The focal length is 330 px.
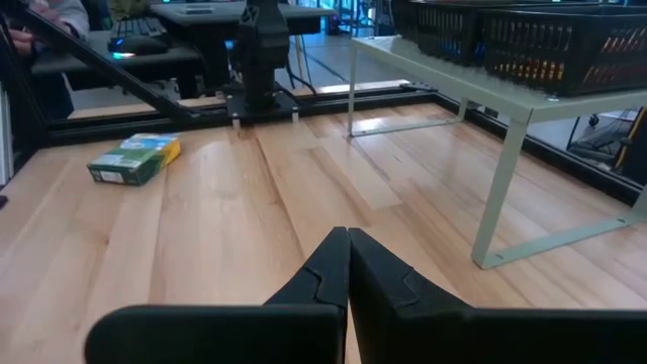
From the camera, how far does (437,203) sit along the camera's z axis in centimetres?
38.8

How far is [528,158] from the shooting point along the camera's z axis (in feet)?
1.60

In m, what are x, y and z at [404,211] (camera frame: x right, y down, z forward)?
(0.096, 0.031, 0.374)

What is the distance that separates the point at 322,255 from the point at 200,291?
233 millimetres

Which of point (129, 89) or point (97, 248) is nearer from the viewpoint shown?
point (97, 248)

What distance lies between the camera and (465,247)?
325 millimetres

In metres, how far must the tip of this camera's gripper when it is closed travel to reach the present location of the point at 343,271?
0.04

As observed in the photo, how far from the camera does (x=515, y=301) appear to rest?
0.27m

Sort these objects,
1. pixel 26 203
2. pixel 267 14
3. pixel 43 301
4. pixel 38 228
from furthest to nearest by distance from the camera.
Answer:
pixel 267 14 → pixel 26 203 → pixel 38 228 → pixel 43 301

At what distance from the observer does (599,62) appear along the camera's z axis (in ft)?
0.73

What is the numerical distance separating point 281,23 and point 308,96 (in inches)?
6.53

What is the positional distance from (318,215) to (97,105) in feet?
2.15

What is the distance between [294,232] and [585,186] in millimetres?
382

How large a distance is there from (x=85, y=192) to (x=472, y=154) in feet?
1.77

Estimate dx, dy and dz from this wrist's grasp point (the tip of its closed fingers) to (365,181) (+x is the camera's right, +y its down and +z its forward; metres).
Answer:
(0.048, -0.023, 0.321)

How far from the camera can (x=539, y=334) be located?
0.114ft

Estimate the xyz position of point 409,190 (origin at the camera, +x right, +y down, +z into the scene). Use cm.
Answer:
(11.3, 0.7, 41.4)

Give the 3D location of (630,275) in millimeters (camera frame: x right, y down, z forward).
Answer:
(281, 82, 294)

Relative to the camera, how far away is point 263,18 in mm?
509

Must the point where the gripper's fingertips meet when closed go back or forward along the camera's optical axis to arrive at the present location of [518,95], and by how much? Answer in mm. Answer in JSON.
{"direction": "forward", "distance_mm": 139}

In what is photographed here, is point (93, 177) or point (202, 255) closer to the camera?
point (202, 255)

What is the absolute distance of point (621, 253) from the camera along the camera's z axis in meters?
0.32

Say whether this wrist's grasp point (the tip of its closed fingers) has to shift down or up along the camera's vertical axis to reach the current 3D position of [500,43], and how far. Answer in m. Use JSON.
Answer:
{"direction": "up", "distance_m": 0.139}

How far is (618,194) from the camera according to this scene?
392 millimetres

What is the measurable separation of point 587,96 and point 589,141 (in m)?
2.93

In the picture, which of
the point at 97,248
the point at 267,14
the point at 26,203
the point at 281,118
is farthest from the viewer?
the point at 281,118

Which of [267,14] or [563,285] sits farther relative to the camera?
[267,14]
